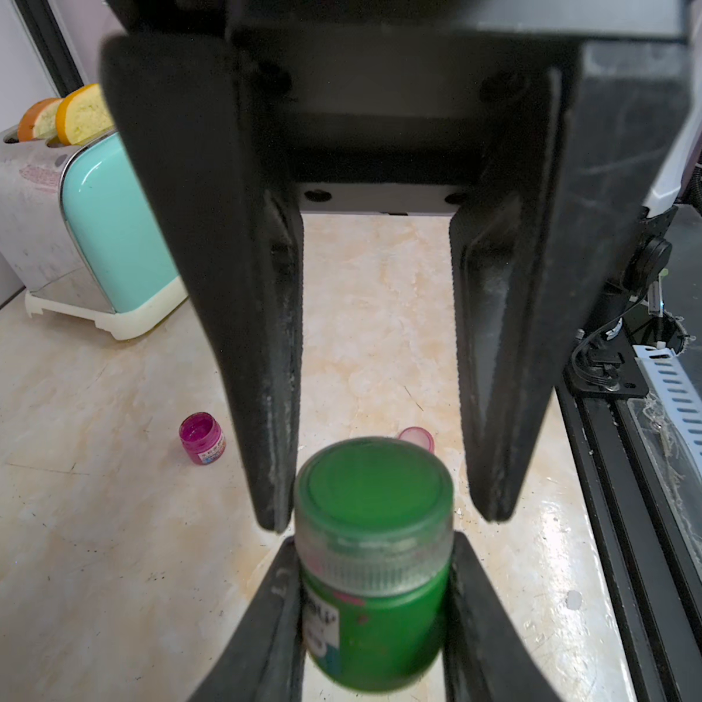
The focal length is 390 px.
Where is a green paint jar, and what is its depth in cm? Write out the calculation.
Location: (372, 501)
Edge pixels: (302, 564), (448, 564)
Span in the image = 448 - 302 = 146 px
True span ≈ 2.8 cm
Depth = focal length * true span / span in the image = 390 * 2.8 / 146 = 7.5 cm
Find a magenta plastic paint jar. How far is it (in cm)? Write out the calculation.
Location: (201, 432)
Edge pixels: (191, 415), (213, 460)
Span in the image = sqrt((213 - 191)^2 + (460 - 415)^2) = 50 px
True span ≈ 4.3 cm
Depth = focal length * true span / span in the image = 390 * 4.3 / 50 = 33.5 cm
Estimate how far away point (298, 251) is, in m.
0.104
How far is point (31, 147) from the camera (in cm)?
40.1
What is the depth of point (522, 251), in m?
0.070
